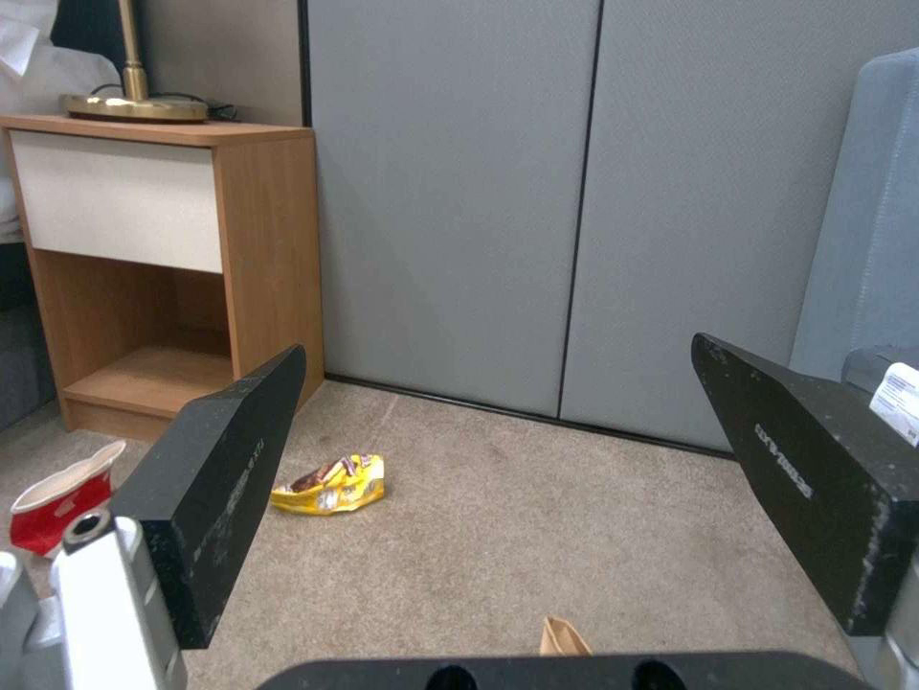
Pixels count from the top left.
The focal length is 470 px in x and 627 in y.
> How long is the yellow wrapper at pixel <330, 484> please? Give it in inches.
6.4 inches
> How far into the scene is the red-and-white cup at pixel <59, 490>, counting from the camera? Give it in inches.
25.3 inches
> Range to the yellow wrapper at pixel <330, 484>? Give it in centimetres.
74.0 centimetres
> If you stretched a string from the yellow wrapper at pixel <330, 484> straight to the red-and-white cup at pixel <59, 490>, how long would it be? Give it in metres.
0.366 metres
